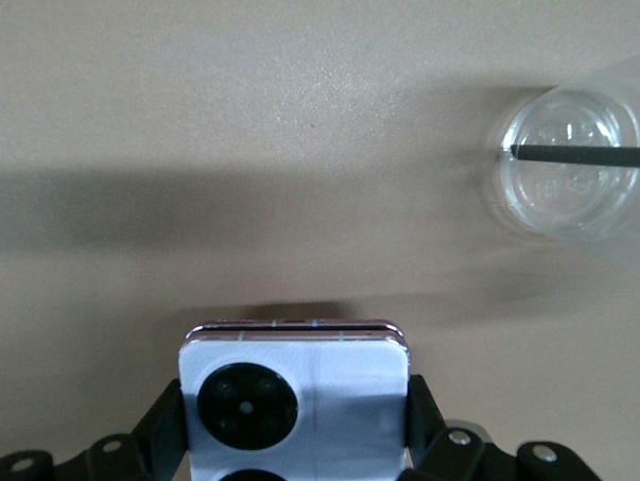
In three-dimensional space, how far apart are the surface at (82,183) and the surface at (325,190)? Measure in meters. 0.09
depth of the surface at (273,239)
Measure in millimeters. 160
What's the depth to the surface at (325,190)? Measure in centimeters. 16
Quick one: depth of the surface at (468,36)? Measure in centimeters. 15
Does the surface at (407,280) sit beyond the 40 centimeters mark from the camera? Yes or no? no
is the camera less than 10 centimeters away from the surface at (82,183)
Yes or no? no
